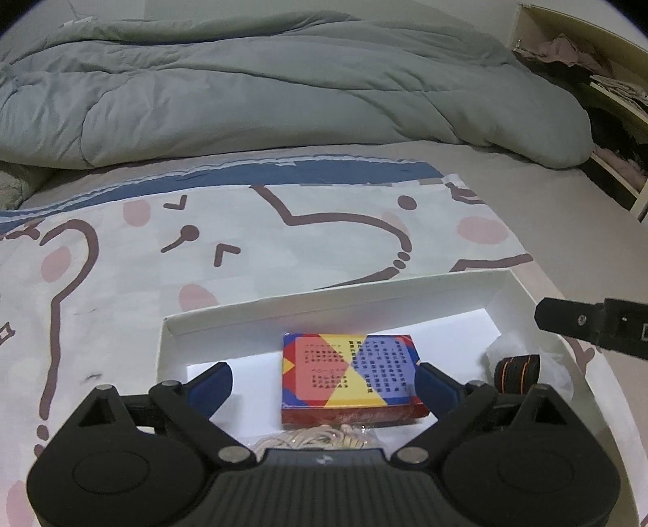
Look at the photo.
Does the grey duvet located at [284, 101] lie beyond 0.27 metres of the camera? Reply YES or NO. YES
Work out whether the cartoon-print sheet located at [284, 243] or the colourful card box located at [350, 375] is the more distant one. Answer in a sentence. I think the cartoon-print sheet.
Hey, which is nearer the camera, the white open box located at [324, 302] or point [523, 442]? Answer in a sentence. That's point [523, 442].
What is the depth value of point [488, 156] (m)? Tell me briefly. Roughly 0.573 metres from the viewpoint.
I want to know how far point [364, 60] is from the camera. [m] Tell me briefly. Somewhere near 0.436 metres.
